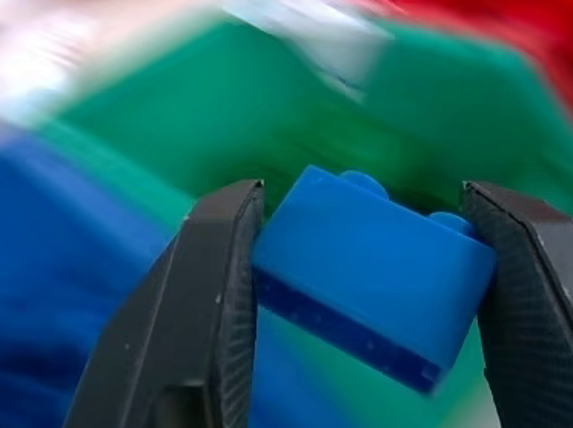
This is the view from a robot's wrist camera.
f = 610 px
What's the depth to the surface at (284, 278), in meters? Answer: 0.086 m
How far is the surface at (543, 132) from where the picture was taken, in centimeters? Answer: 18.8 cm
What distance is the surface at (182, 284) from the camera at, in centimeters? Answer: 7.1 cm
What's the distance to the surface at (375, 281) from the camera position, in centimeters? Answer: 8.4 cm
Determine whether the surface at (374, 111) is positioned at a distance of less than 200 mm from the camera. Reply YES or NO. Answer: NO
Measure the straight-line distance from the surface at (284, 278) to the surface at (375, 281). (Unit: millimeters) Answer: 13 mm
